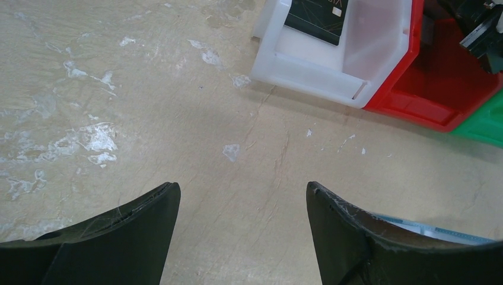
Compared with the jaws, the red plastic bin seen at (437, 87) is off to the right.
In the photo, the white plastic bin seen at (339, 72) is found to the right of the gripper.
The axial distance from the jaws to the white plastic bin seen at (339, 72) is 12 cm.
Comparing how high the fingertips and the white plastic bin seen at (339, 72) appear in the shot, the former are lower.
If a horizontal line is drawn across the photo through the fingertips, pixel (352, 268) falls below it.
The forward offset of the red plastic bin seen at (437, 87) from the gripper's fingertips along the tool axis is 17 cm.
